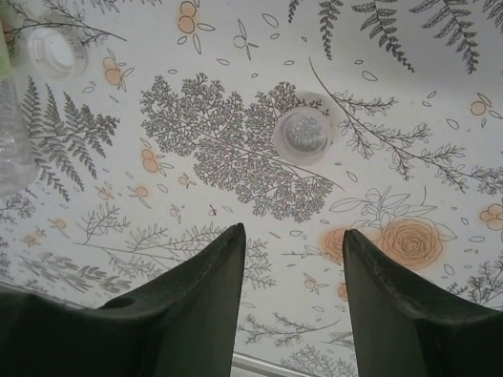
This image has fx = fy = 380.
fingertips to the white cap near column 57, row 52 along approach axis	12.0 centimetres
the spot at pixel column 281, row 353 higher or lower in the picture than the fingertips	lower
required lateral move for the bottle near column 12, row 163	left
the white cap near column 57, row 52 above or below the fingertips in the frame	above
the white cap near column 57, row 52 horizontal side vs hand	left
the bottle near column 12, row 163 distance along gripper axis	10.9 centimetres
